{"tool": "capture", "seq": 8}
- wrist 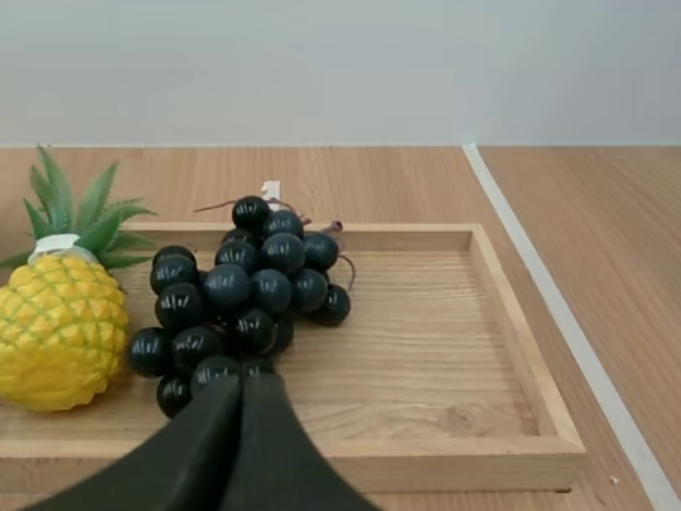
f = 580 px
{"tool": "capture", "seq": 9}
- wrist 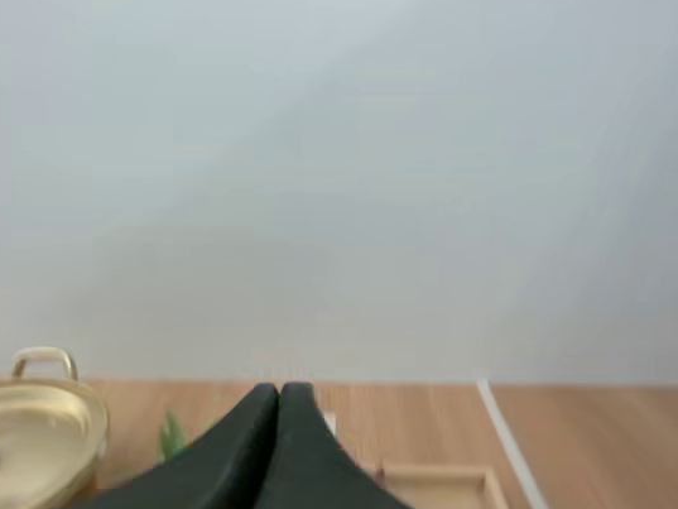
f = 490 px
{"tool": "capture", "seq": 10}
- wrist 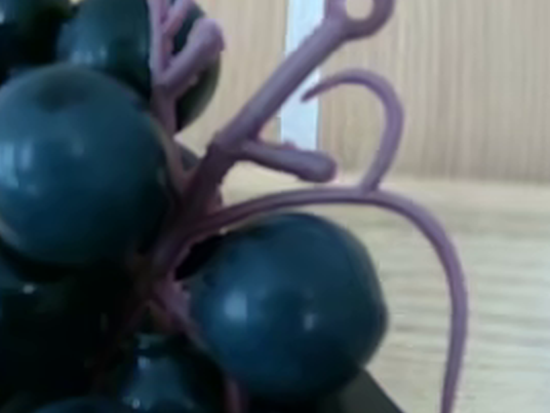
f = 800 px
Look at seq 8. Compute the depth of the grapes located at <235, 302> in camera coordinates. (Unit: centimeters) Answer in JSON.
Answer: {"estimate_cm": 24.2}
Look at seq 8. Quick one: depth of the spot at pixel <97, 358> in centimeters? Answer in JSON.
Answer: {"estimate_cm": 22.8}
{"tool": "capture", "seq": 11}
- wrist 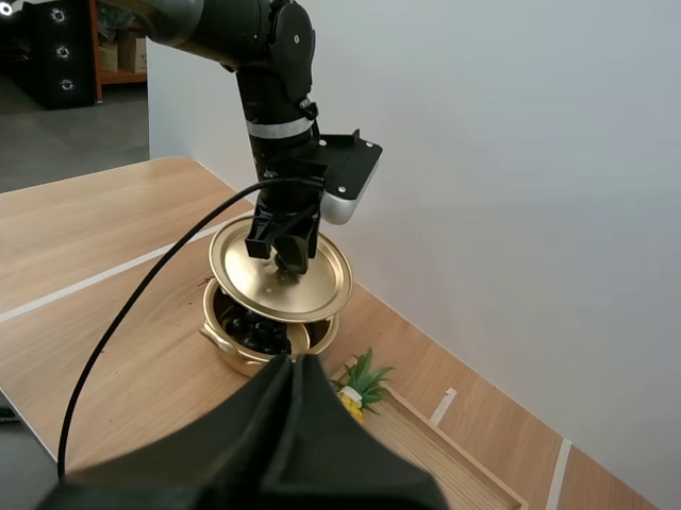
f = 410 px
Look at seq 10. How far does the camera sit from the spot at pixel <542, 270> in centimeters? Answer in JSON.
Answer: {"estimate_cm": 23.6}
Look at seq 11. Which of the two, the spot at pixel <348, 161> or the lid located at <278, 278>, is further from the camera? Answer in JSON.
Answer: {"estimate": "lid located at <278, 278>"}
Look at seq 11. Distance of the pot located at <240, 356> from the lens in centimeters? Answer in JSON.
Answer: {"estimate_cm": 44.4}
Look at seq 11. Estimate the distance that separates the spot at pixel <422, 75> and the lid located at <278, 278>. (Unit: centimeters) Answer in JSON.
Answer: {"estimate_cm": 29.9}
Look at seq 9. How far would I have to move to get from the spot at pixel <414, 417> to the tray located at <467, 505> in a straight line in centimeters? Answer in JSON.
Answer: {"estimate_cm": 11.8}
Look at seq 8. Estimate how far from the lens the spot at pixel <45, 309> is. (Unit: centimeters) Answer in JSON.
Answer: {"estimate_cm": 22.0}
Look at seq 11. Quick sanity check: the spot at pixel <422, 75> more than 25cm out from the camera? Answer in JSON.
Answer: {"estimate": true}
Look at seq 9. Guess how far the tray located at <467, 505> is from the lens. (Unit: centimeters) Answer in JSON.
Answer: {"estimate_cm": 35.8}
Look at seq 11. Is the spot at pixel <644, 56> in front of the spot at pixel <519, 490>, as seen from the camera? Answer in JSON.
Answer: {"estimate": true}
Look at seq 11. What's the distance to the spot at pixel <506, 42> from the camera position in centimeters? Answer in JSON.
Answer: {"estimate_cm": 43.3}
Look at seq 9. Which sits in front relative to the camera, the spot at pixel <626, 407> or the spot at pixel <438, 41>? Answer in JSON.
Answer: {"estimate": "spot at pixel <438, 41>"}
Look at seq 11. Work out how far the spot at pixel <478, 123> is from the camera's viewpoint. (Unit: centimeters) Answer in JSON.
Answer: {"estimate_cm": 48.2}
